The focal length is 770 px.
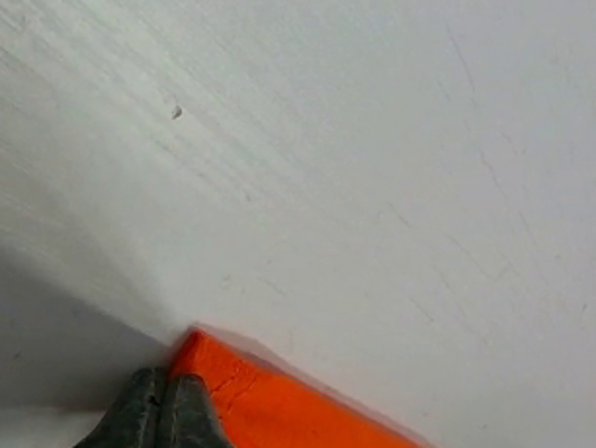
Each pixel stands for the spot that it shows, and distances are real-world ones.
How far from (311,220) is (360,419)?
79mm

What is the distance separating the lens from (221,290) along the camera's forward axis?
0.15 meters

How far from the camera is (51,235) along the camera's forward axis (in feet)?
0.36

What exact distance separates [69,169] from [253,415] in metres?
0.08

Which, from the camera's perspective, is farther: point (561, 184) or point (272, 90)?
point (561, 184)

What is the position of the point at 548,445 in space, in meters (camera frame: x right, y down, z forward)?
(0.133, 0.119, 0.419)

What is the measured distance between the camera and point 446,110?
0.16 metres

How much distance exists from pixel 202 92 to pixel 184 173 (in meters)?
0.01

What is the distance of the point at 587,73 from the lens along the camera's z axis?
0.20 meters

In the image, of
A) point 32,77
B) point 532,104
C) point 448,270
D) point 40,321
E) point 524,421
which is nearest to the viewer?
point 32,77

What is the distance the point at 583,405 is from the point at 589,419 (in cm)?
4.1

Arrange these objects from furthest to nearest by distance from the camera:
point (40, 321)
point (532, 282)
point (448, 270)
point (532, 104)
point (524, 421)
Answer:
point (524, 421)
point (532, 282)
point (448, 270)
point (532, 104)
point (40, 321)

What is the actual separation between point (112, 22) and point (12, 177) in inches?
0.95

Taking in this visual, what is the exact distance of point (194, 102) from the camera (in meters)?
0.12

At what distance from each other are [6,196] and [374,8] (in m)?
0.07

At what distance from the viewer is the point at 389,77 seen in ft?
0.47

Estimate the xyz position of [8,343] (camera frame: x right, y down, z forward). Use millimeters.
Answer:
(-46, 19, 116)

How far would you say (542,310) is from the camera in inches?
10.96

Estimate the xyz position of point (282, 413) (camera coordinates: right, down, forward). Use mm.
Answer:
(-4, 45, 178)

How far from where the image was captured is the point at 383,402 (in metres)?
0.23

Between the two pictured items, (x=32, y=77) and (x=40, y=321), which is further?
(x=40, y=321)

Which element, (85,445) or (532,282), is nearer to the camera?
(85,445)

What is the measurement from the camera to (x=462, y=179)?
0.606 feet
